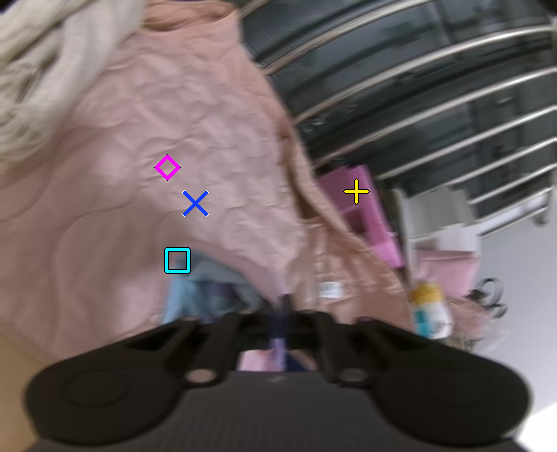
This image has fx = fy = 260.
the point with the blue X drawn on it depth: 243 millimeters.
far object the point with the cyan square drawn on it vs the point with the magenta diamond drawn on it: The point with the magenta diamond drawn on it.
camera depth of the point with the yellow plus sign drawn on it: 570 millimeters.
